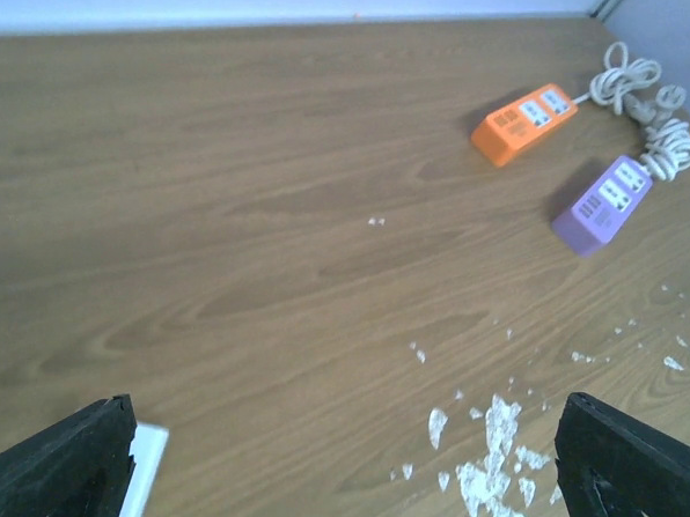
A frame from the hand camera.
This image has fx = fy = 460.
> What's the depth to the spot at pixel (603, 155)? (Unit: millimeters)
Roughly 577 mm from the viewpoint.
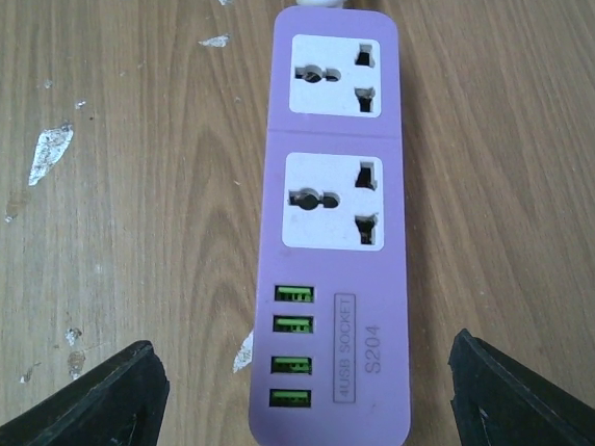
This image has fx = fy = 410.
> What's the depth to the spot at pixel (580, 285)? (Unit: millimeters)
Roughly 164 mm from the viewpoint.
